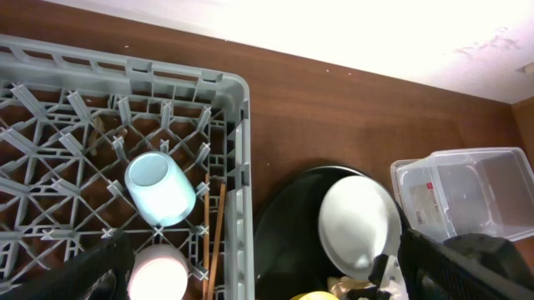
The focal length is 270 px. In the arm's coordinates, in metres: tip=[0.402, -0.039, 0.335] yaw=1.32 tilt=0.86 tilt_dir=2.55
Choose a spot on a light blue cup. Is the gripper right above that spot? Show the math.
Light blue cup: at (158, 184)
Going straight down, the gripper lands at: (182, 244)
Offset right in the image ≈ -0.041 m
Offset up in the image ≈ 0.064 m
Image right, in the arm's axes = (cos(yaw), sin(yaw)) = (cos(1.32), sin(1.32)) = (0.248, 0.969)
Image up, in the arm's axes = (-sin(yaw), cos(yaw)) = (-0.969, 0.248)
Move = offset right × image right + offset up × image up = -0.041 × (0.248, 0.969) + 0.064 × (-0.969, 0.248) = (-0.072, -0.024) m
Goal = tip + move = (0.402, -0.039) + (-0.072, -0.024) = (0.330, -0.063) m
Distance to move = √((-0.072)² + (-0.024)²) = 0.076 m
Lined up (within 0.02 m)? 0.076 ≥ 0.02, so no
